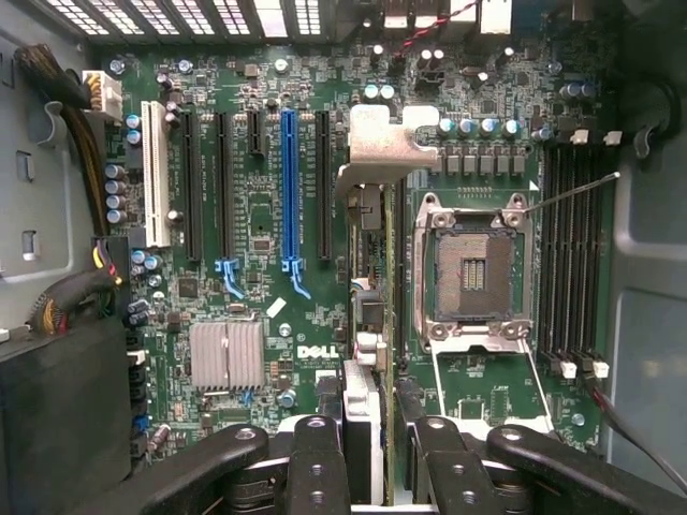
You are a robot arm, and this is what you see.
Q1. Would you say the empty CPU socket seen at 473,263 is behind pixel 428,457, depth-wise, from the camera's view?
A) Yes
B) No
A1. A

Q2. From the camera, how far is pixel 493,465?
A) 56 mm
B) 164 mm
C) 33 mm
D) 96 mm
A2. D

Q3. Please give distance of the motherboard seen at 257,312 from the heatsink seen at 227,353.
A) 13 mm
B) 31 mm
C) 21 mm
D) 9 mm
A3. B

Q4. Give me the depth of the heatsink seen at 227,353.
A) 84 mm
B) 266 mm
C) 149 mm
D) 472 mm
A4. B

